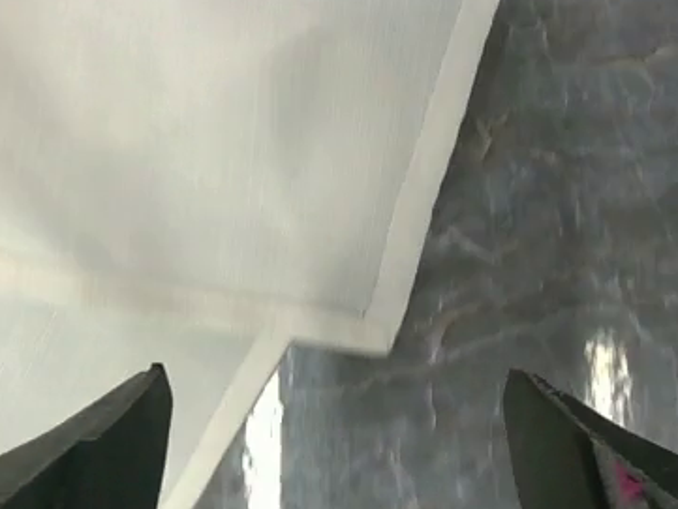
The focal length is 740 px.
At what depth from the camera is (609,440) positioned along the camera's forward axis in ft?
0.338

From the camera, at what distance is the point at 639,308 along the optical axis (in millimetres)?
193

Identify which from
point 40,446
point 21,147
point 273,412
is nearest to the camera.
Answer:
point 40,446

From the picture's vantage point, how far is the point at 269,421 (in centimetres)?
21.4

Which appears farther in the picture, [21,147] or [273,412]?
[273,412]

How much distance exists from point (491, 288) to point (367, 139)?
2.06 inches

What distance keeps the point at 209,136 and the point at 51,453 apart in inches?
4.42

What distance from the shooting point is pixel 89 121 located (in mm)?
193

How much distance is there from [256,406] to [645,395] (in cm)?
10.8

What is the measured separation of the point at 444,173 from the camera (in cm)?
20.2

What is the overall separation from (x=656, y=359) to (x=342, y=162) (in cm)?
9.8

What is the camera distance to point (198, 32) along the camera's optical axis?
0.194 meters

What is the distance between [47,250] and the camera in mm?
195

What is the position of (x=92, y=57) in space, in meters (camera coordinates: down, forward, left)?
(-0.051, 0.194, 0.064)

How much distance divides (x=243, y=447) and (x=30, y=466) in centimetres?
12.5

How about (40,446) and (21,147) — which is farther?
(21,147)

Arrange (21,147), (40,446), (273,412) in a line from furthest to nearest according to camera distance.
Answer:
1. (273,412)
2. (21,147)
3. (40,446)

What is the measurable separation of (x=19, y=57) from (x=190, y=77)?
0.142 feet

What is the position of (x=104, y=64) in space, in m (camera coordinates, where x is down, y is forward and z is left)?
(-0.049, 0.195, 0.061)

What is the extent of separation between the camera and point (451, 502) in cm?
20.5

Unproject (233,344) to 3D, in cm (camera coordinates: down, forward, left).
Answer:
(2.6, 21.3, 3.1)

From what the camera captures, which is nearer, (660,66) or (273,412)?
(660,66)

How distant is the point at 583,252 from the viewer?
19.5cm
